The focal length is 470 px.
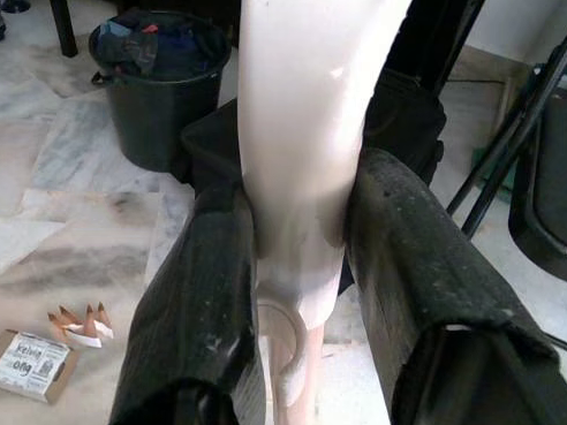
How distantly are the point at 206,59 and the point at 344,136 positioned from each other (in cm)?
92.0

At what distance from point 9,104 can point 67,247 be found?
49.4cm

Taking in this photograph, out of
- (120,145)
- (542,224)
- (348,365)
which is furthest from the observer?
(120,145)

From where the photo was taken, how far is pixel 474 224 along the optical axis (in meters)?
0.77

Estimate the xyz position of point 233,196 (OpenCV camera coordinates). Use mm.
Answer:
(-8, -3, 78)

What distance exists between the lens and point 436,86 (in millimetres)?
1131

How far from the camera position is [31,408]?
695 millimetres

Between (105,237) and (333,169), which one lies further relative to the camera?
(105,237)

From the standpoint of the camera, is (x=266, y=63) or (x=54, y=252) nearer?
(x=266, y=63)

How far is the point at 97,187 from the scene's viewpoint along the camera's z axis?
39.00 inches

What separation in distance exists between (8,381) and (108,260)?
0.884 ft

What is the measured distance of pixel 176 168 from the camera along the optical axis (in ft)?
3.35

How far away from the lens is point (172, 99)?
87.5 cm

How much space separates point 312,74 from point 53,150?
111.5 centimetres

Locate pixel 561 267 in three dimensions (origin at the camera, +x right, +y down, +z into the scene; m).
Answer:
(0.326, 0.065, 0.573)

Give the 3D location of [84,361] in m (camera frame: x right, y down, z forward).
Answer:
(-0.328, 0.245, 0.753)

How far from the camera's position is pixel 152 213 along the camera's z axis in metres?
0.97

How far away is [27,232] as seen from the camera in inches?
35.07

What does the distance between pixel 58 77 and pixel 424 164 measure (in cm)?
97.1

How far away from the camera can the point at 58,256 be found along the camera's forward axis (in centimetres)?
86.7

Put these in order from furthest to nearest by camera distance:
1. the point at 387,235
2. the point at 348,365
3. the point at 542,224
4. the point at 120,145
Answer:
the point at 120,145, the point at 348,365, the point at 542,224, the point at 387,235

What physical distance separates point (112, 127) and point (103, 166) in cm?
13.7

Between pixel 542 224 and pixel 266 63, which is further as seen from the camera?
pixel 542 224
